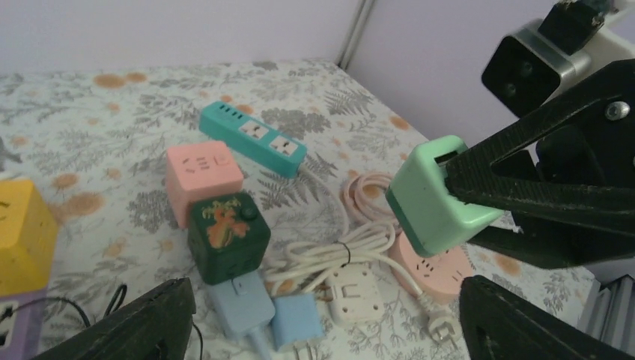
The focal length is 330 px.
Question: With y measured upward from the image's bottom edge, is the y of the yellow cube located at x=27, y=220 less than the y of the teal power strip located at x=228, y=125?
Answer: yes

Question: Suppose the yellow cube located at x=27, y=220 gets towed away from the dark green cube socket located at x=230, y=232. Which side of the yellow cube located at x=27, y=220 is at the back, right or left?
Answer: right

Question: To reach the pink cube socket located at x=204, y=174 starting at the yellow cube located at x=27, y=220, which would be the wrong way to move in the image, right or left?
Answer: left

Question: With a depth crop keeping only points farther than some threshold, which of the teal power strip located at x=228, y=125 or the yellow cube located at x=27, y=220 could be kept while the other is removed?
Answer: the teal power strip

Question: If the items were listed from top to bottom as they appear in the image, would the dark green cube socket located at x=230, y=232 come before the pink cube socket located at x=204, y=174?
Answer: no

